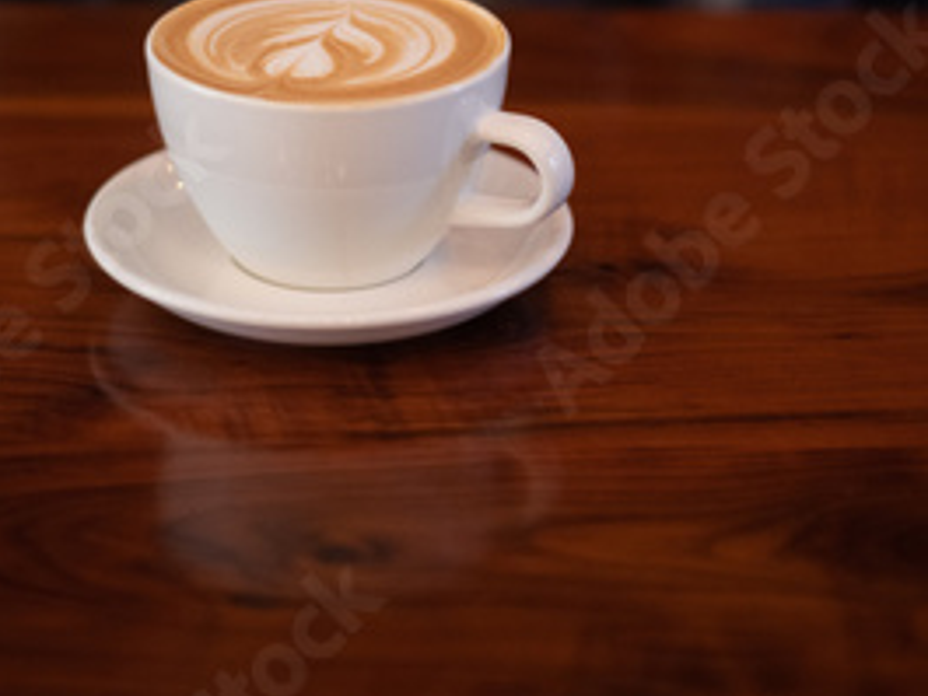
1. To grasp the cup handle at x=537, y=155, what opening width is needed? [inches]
My estimate is 1.3 in.
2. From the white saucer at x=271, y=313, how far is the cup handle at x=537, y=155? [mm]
About 94 mm.
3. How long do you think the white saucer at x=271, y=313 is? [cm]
Roughly 14.5 cm at its longest.
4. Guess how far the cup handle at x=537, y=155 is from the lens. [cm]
About 77.3 cm from the camera.
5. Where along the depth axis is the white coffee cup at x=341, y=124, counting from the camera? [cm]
Estimated at 74.2 cm.
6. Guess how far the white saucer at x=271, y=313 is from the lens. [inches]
29.7 in or so.
